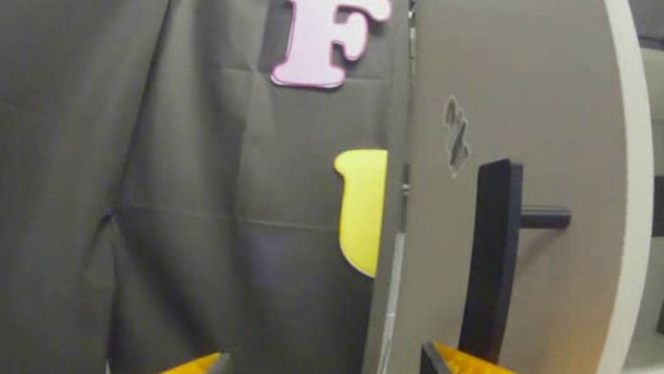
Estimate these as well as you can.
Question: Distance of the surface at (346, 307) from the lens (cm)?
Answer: Its depth is about 78.9 cm.

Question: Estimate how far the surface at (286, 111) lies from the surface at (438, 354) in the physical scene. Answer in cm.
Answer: About 79.4 cm.

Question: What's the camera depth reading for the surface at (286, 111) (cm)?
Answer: 87.9 cm, roughly.

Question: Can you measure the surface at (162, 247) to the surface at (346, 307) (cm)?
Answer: Looks like 41.8 cm.

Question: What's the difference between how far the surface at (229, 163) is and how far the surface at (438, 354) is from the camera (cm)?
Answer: 71.5 cm, approximately.

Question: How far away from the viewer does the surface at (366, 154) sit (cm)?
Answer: Roughly 82.3 cm.

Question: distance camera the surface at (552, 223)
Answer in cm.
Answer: 14.7 cm, roughly.

